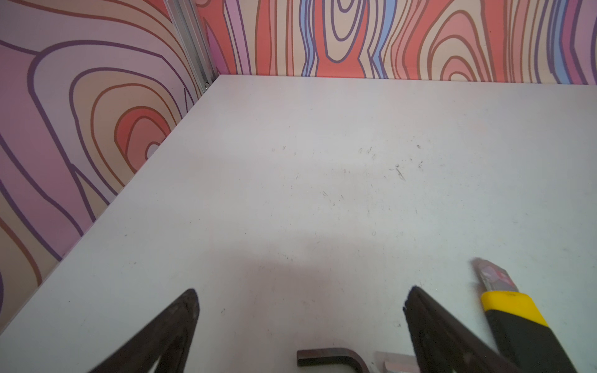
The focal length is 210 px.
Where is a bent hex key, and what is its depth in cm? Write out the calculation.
Position in the image: (335, 356)
Edges: (296, 354), (364, 361)
Size in the image = √((364 - 296)² + (361 - 354)²) = 68 px
Real size ≈ 4.3 cm
Distance from the camera = focal length · real size / size in the image = 210 · 4.3 / 68 = 13.3 cm
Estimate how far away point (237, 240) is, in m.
0.19
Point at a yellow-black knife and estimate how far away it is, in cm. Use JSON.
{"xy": [513, 322], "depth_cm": 13.2}
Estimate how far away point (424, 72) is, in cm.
37.9
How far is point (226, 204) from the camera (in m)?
0.22
